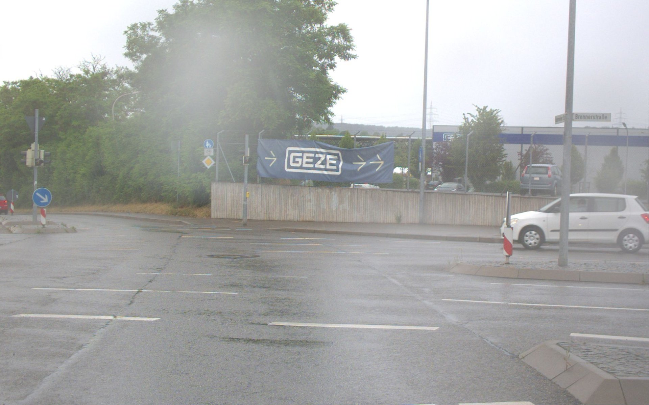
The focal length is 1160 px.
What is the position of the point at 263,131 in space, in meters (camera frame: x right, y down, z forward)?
(-2.63, -2.94, 51.25)

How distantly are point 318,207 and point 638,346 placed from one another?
108 ft

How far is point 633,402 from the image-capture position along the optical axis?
311 inches

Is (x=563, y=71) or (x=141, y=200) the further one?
(x=141, y=200)

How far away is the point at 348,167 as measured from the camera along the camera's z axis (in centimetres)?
4289

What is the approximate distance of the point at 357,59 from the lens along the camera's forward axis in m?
51.1

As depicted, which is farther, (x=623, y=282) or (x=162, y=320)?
(x=623, y=282)

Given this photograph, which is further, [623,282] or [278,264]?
[278,264]

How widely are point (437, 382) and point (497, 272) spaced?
1099 cm

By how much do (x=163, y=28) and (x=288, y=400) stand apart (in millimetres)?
52910

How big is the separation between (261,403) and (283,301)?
721 centimetres

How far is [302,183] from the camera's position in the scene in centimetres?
4453

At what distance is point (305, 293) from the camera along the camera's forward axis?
15954 millimetres

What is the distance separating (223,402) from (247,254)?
16.6 m

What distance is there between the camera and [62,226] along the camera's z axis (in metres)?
36.0

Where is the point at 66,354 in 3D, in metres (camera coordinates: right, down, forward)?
(-2.25, 1.36, 10.18)

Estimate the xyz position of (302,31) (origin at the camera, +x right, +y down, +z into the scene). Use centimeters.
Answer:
(-87, -715, 4996)

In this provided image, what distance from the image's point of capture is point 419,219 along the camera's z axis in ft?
133

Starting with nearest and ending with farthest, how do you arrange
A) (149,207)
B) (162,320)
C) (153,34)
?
(162,320) < (153,34) < (149,207)

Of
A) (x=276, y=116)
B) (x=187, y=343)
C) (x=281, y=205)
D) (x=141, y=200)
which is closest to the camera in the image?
(x=187, y=343)

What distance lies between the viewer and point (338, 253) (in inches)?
1016

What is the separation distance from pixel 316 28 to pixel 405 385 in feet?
147

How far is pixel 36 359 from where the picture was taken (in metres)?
9.85
